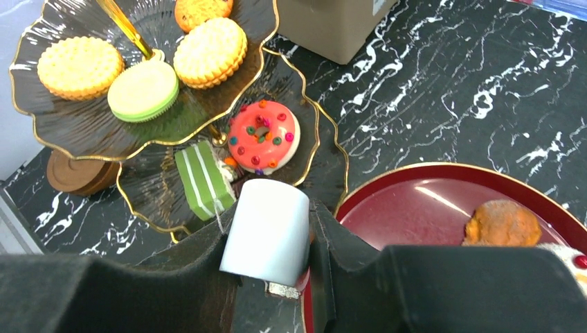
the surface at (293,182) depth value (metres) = 0.260
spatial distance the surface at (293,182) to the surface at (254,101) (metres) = 0.094
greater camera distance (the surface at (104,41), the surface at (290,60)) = surface at (290,60)
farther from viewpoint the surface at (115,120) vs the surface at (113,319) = surface at (115,120)
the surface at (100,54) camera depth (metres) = 0.192
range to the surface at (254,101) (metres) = 0.296
